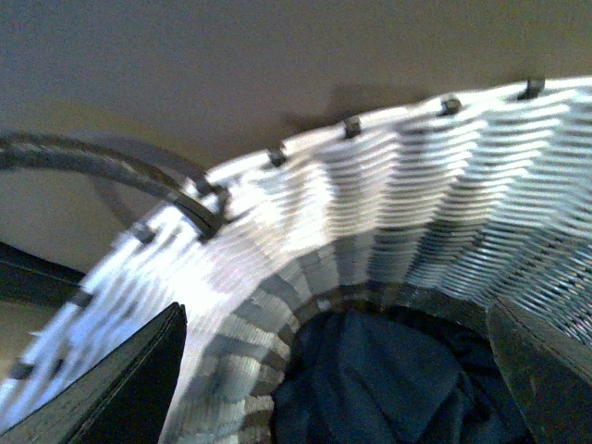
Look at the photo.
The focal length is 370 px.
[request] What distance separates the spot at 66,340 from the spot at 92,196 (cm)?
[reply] 10.3 centimetres
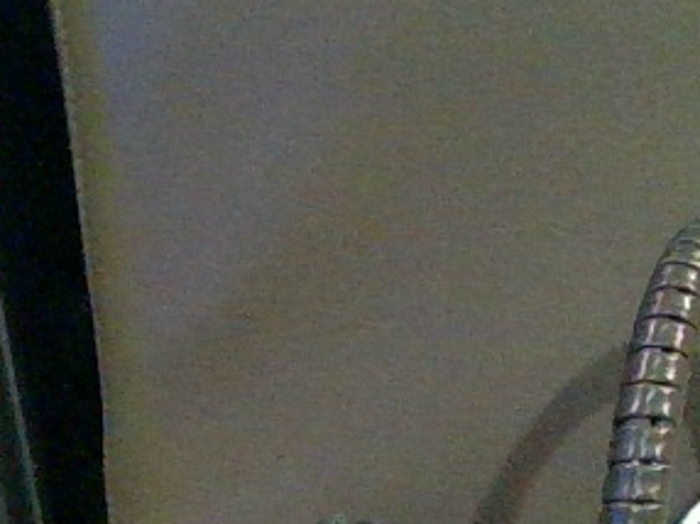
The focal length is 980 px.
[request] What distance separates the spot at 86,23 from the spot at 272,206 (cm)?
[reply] 7.1 centimetres
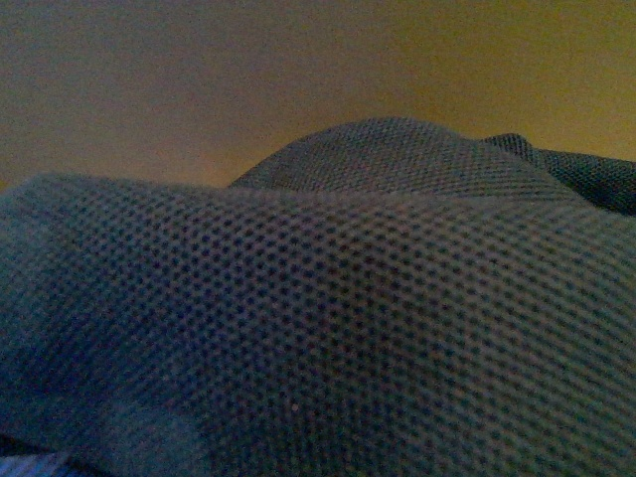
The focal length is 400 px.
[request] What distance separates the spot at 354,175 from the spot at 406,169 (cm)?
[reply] 0.9 centimetres
